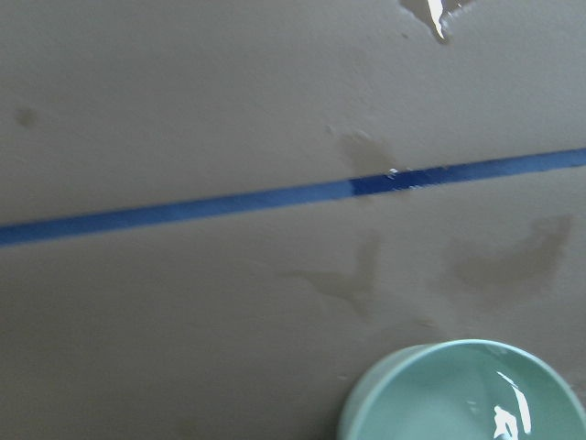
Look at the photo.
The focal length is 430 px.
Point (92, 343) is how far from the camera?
0.202 meters

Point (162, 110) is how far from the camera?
0.215 meters

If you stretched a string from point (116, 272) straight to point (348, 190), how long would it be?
0.124 meters

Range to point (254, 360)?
0.213 meters

